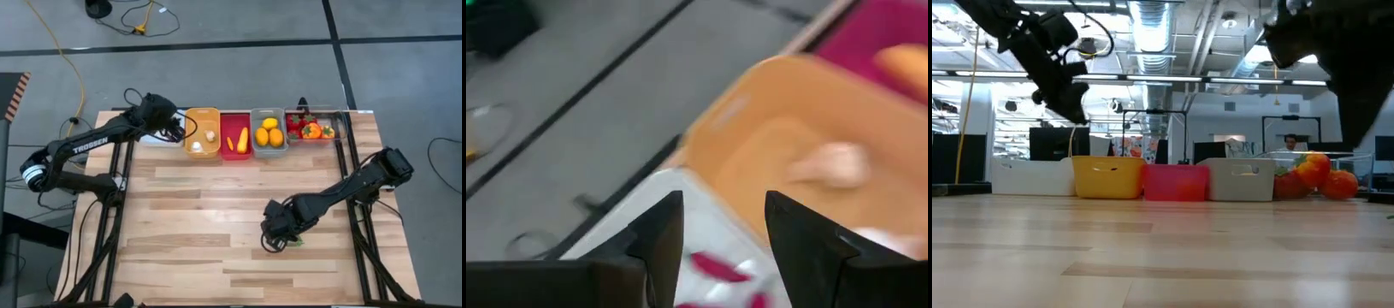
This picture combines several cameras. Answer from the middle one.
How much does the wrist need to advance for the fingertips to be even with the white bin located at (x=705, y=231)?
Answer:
0.129 meters
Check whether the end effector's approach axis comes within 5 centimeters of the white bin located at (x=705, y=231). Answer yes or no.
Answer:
no
